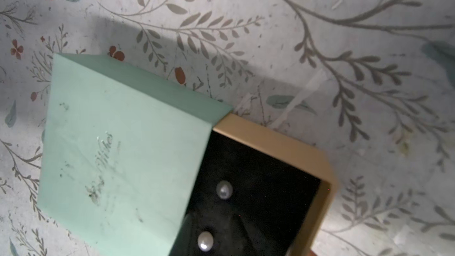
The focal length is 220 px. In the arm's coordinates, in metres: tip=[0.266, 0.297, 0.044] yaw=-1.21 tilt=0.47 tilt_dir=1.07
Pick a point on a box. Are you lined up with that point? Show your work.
Box: at (130, 126)
Where the gripper would land: (234, 189)
Gap right in the image: about -0.041 m
Gap up in the image: about 0.040 m
Image right, in the arm's axes = (cos(yaw), sin(yaw)) = (cos(-1.21), sin(-1.21)) = (0.353, -0.936)
Image up, in the arm's axes = (-sin(yaw), cos(yaw)) = (0.936, 0.353)
Move = gap right * image right + gap up * image up = -0.041 * (0.353, -0.936) + 0.040 * (0.936, 0.353) = (0.023, 0.052) m
Target = tip + move = (0.266, 0.297) + (0.023, 0.052) = (0.289, 0.349) m
Distance to move = sqrt(0.023^2 + 0.052^2) = 0.057 m
Lined up (within 0.02 m)? 0.057 >= 0.02, so no
